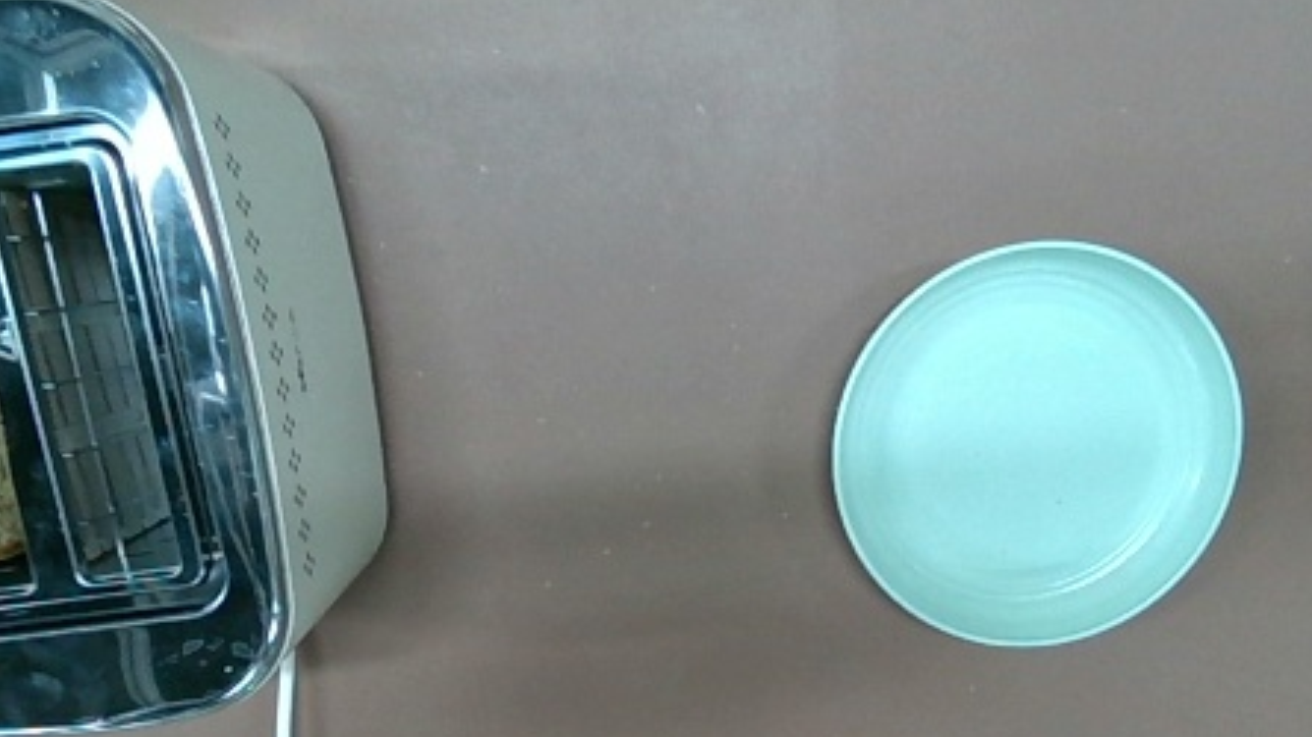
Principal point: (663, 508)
### I need the 3D location of the toaster in the camera's coordinate frame (x right, y down, z forward). What is it in centimeters?
(-17.3, -10.3, 36.1)

